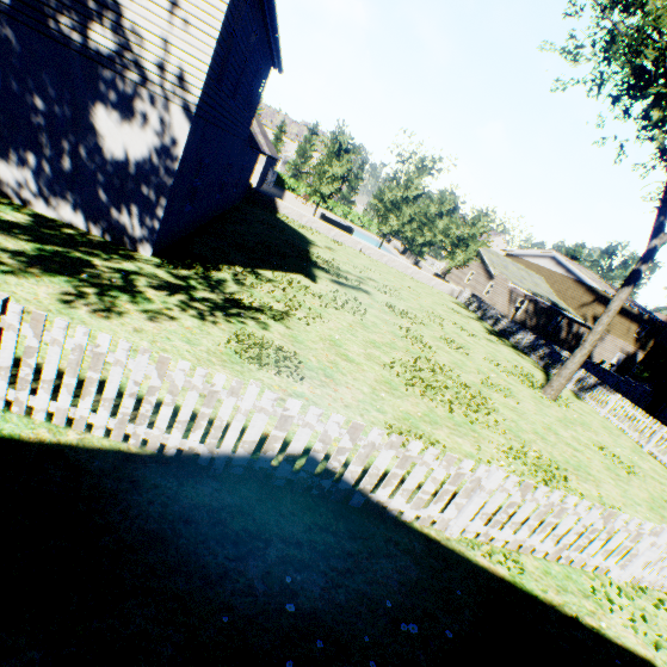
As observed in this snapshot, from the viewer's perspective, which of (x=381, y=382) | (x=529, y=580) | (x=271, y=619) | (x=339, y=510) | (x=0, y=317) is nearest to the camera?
(x=271, y=619)

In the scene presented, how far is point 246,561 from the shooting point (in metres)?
3.80

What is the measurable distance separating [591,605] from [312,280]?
12.6 meters

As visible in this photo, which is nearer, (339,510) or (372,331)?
(339,510)

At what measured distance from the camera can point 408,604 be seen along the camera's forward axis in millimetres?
4178

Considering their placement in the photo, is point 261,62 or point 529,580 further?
point 261,62

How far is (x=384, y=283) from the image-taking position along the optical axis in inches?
924

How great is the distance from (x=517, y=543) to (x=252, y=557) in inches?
164

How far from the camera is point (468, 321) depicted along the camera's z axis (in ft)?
83.6

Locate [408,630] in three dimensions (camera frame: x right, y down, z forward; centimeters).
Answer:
(79, 309, 390)

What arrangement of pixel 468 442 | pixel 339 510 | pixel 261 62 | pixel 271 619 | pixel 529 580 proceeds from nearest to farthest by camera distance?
pixel 271 619
pixel 339 510
pixel 529 580
pixel 468 442
pixel 261 62

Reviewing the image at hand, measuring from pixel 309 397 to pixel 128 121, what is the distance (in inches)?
288

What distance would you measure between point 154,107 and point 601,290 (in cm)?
4353

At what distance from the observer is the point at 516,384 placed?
15.7m

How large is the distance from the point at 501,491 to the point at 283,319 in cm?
670

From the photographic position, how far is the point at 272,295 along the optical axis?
11.6 meters

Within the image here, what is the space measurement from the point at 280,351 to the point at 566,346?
42.8 metres

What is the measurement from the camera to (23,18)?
7813mm

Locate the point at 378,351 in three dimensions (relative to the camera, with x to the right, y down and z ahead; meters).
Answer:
(1.38, 0.54, 11.45)

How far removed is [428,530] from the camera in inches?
213

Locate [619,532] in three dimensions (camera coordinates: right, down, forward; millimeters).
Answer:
(4507, 3133, 5835)

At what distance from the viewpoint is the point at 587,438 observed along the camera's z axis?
44.2ft
